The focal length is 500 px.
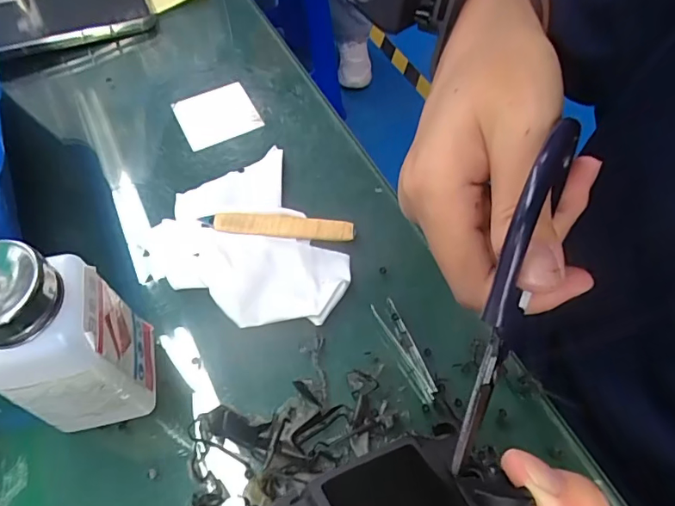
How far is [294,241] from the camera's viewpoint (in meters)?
0.351

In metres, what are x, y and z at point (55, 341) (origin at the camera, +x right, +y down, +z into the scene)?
(-0.116, 0.036, 0.206)

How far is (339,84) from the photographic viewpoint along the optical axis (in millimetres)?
1564

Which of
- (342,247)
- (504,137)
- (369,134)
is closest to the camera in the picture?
(504,137)

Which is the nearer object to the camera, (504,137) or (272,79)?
(504,137)

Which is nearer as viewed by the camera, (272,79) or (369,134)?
(272,79)

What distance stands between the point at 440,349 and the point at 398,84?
1.079m

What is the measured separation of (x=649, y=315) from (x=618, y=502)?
102 millimetres

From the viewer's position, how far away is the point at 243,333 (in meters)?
0.311

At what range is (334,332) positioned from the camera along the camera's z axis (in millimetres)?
316

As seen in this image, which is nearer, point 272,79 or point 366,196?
point 366,196

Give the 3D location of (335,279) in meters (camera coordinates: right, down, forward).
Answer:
(-0.001, 0.017, 0.332)

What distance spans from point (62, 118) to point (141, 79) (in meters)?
0.117

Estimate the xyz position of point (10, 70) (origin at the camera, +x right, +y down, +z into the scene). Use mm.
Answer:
(-301, -168, 464)

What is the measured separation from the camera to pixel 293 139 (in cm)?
40.1

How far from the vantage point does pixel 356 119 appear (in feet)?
4.786

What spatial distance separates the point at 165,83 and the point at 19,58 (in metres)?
0.226

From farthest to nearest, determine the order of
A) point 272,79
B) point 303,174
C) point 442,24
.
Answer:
point 272,79 > point 303,174 > point 442,24

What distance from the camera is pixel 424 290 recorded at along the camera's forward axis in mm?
334

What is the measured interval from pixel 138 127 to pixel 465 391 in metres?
0.622

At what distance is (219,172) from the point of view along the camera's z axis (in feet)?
2.869

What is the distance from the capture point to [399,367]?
0.304 meters

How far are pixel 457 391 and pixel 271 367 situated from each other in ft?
0.366
